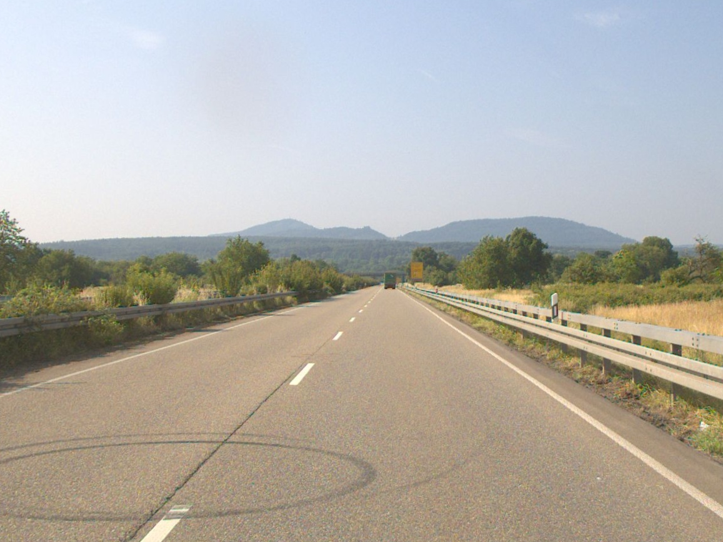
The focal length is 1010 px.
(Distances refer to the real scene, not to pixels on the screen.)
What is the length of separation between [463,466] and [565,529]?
2.29 m

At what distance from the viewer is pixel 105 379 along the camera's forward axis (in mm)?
15904

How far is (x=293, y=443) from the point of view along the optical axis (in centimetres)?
970

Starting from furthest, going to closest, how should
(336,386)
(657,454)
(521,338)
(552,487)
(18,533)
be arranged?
(521,338) → (336,386) → (657,454) → (552,487) → (18,533)

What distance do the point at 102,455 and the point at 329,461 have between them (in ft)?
6.68

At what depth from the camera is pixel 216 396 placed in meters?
13.4

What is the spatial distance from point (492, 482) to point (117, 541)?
3021 millimetres

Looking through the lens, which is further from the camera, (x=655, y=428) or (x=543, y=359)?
(x=543, y=359)

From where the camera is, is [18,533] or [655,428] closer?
[18,533]

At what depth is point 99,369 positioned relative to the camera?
1777 cm

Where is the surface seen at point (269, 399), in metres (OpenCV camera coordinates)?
(-1.19, 1.59, 13.16)

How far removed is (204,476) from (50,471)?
1299 millimetres

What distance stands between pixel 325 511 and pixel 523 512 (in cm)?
134

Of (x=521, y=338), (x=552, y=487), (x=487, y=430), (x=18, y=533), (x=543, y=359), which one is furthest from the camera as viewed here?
(x=521, y=338)

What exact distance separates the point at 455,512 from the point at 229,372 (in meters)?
10.5

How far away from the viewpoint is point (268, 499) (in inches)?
283

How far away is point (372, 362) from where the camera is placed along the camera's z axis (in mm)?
18920

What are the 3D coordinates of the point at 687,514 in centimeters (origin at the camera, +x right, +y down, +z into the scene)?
(217, 155, 662)

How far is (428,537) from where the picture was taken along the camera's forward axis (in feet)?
19.9

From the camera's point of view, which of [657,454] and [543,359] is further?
[543,359]

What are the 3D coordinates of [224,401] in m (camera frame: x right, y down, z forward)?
(-1.74, 1.58, 12.91)

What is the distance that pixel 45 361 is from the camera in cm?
1968

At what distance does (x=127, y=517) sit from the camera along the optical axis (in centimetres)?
662
